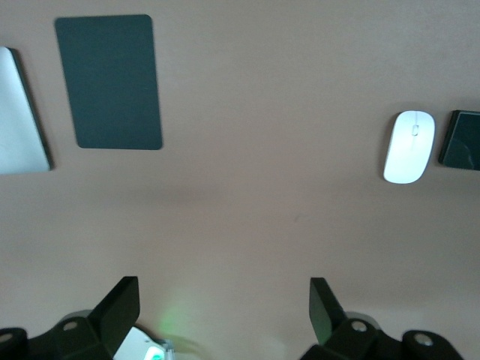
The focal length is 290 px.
shift to point the jaws at the mouse: 26 cm right and 9 cm up.
alignment offset from the gripper axis to the phone: 33 cm right and 10 cm up.
the mouse along-axis offset from the fingertips: 27 cm.
